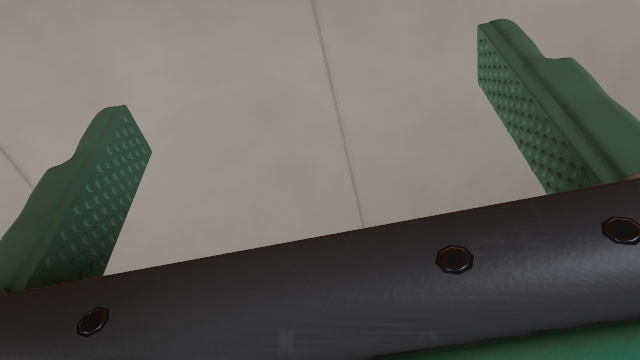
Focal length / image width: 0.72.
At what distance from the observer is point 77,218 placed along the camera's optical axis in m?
0.12

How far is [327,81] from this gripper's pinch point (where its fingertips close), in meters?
1.43

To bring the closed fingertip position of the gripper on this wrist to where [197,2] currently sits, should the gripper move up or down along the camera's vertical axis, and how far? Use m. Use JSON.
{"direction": "up", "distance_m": 0.491}

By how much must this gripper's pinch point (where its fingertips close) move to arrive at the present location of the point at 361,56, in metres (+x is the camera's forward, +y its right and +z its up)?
(1.341, 0.139, 0.367)

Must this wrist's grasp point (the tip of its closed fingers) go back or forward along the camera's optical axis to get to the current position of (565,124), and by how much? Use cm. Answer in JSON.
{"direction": "back", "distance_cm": 5.5}

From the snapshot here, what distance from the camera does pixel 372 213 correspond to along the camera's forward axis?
1.94m

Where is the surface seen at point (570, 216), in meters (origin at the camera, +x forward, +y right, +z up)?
(0.061, 0.033, -0.005)

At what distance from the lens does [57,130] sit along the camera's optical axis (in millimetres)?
1627

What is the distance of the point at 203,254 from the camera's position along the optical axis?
2061 millimetres

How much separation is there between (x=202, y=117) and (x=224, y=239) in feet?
2.01

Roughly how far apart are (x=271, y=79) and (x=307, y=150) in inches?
12.27

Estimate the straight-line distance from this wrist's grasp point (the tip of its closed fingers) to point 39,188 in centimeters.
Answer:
7.9

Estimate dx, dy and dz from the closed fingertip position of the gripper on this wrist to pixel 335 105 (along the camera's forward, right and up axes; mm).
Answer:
(1447, 59, 227)

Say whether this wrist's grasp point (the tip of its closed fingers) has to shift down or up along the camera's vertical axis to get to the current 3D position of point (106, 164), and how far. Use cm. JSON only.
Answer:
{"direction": "down", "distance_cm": 2.4}

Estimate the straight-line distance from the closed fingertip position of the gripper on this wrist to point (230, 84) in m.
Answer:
1.45

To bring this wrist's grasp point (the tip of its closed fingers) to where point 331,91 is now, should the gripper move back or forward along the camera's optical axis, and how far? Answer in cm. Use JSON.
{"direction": "forward", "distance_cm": 141.3}

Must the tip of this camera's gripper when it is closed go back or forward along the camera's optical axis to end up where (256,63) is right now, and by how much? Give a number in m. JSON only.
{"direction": "forward", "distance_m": 1.343}

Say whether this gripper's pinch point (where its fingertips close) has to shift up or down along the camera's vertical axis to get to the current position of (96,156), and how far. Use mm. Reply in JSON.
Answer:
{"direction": "down", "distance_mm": 22}

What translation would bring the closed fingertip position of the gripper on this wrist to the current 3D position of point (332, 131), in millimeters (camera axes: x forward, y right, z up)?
(1520, 51, 146)

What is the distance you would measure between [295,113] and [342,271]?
1576 millimetres
